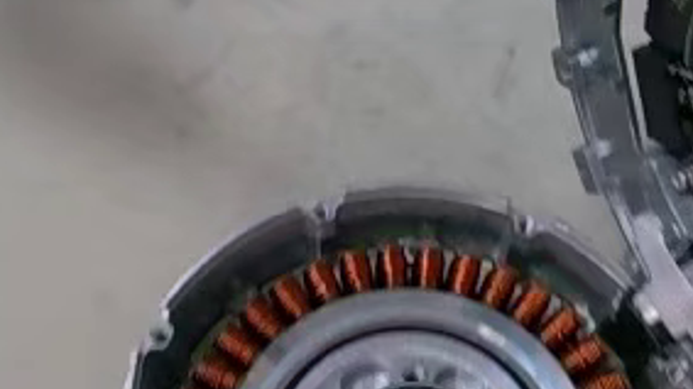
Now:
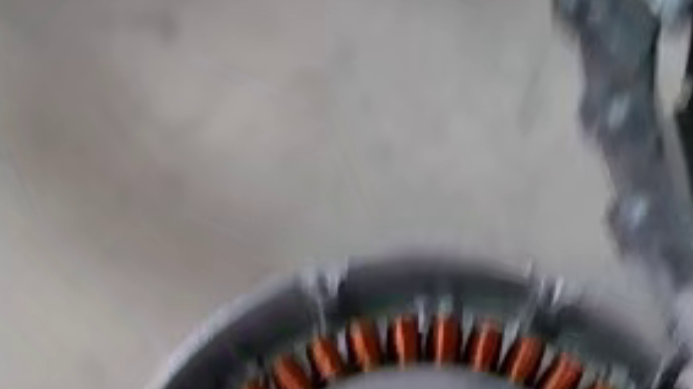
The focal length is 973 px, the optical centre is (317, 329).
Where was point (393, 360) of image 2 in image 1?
[382, 285]
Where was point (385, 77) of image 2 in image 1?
[376, 43]
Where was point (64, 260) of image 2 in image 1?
[81, 196]
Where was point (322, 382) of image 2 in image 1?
[318, 301]
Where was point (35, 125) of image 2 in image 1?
[55, 75]
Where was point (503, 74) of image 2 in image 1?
[482, 45]
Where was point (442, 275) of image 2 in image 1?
[426, 213]
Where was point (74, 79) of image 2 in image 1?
[92, 35]
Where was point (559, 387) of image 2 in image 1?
[529, 312]
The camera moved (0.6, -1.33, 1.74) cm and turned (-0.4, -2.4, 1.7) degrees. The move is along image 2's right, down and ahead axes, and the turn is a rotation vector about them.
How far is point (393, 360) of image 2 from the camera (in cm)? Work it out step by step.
In image 1: (382, 285)
Lens distortion: small
Corrected for the turn = (382, 285) rotated by (0.4, 2.4, -1.7) degrees = (422, 275)
Disparity in y = 275 - 360 = -85 px
Pixels from centre = 275 - 329 = -54 px
Depth = (focal length × move down - pixels from centre × move ahead) / disparity = (973 × (-1.33) - (-54) × 1.74) / (-85) = (-1294.09 - (-93.96)) / (-85) = -1200.13 / (-85) = 14.1 cm
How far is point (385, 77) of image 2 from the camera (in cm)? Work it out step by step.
In image 1: (376, 43)
Lens distortion: small
Corrected for the turn = (376, 43) rotated by (0.4, 2.4, -1.7) degrees = (409, 32)
Disparity in y = 32 - 77 = -45 px
Pixels from centre = 32 - 329 = -297 px
Depth = (focal length × move down - pixels from centre × move ahead) / disparity = (973 × (-1.33) - (-297) × 1.74) / (-45) = (-1294.09 - (-516.78)) / (-45) = -777.31 / (-45) = 17.3 cm
